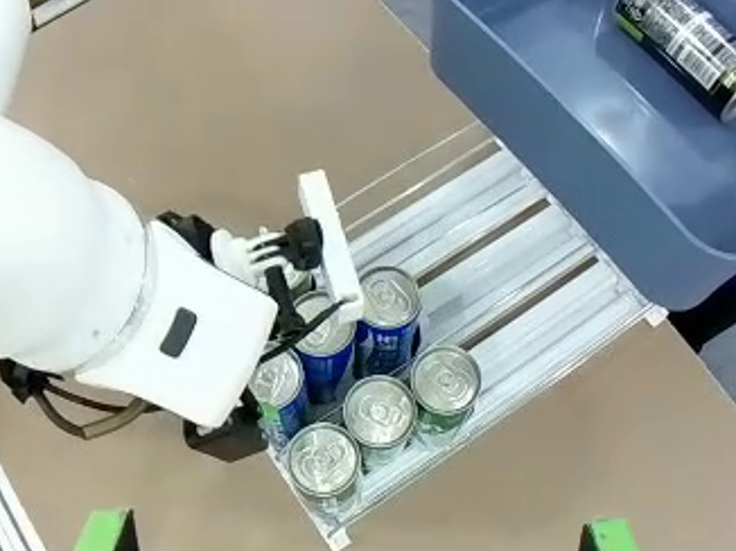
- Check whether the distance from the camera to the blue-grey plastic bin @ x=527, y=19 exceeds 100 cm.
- Nope
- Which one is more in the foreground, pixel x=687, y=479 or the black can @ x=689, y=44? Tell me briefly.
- Going with the black can @ x=689, y=44.
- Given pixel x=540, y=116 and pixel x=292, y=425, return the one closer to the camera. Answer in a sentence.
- That's pixel x=540, y=116.
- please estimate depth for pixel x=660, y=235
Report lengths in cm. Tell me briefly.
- Estimated at 44.3 cm.
